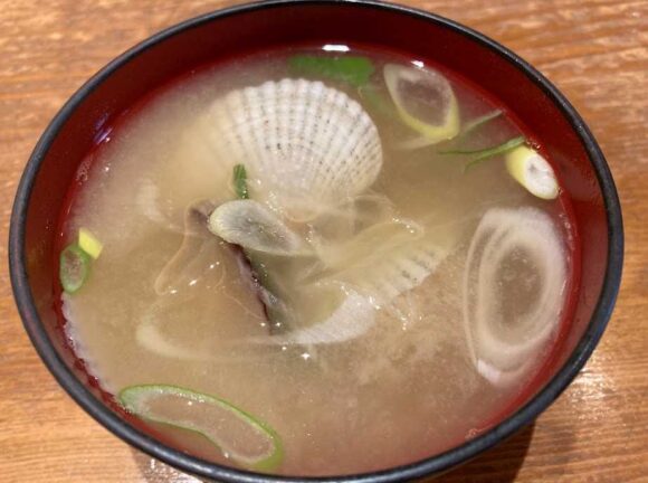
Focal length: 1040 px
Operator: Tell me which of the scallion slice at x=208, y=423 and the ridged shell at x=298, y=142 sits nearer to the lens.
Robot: scallion slice
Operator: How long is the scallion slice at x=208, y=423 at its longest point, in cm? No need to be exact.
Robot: 3
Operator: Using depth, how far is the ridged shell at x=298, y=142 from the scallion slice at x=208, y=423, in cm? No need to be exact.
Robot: 6
